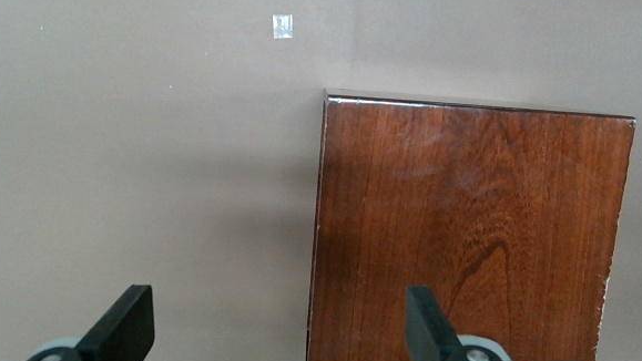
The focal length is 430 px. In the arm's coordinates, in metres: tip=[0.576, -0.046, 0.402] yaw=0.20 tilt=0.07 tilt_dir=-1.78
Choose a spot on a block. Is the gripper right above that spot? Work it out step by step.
Block: at (486, 204)
Where the gripper would land: (307, 134)
Offset right in the image ≈ 0.157 m
Offset up in the image ≈ -0.030 m
Image right, in the arm's axes = (cos(yaw), sin(yaw)) = (cos(0.20), sin(0.20)) = (0.980, 0.199)
Image up, in the arm's axes = (-sin(yaw), cos(yaw)) = (-0.199, 0.980)
Move = offset right × image right + offset up × image up = 0.157 × (0.980, 0.199) + (-0.030) × (-0.199, 0.980) = (0.160, 0.002) m
New position = tip + move = (0.576, -0.046) + (0.160, 0.002) = (0.736, -0.044) m
Length of the move = √(0.160² + 0.002²) = 0.160 m
Lined up (within 0.02 m)? 0.160 ≥ 0.02, so no
